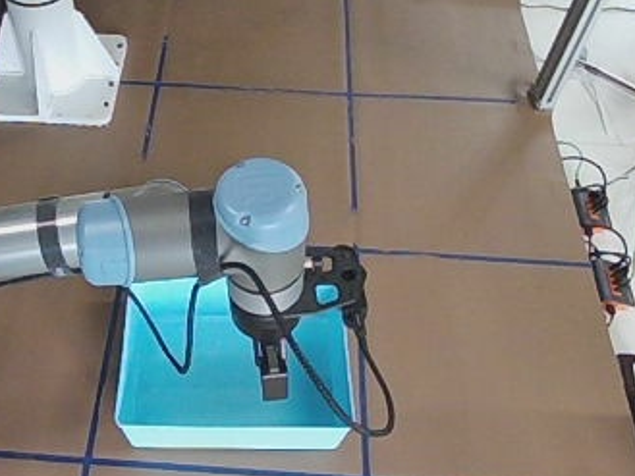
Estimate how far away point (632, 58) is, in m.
1.692
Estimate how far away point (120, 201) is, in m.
0.601
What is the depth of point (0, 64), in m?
1.468
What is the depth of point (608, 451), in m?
1.032
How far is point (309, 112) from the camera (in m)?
1.440
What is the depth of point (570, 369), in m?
1.110
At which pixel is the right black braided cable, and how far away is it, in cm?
(182, 365), 110.4 cm
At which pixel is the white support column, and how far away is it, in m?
(49, 64), 1.371 m
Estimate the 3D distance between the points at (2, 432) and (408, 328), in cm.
64.7
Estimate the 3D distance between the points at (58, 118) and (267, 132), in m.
0.413
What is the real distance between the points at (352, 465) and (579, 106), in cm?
106.0
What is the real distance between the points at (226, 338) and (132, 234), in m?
0.568
